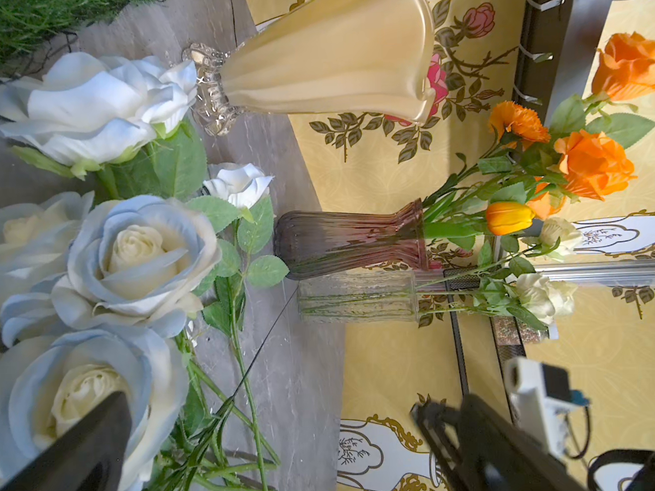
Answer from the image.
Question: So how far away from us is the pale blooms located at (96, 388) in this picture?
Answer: From the viewpoint of this photo, the pale blooms located at (96, 388) is 0.134m away.

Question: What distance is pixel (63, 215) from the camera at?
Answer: Along the camera's viewing axis, pixel (63, 215) is 0.153m out.

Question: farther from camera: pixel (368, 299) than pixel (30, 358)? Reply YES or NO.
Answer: YES.

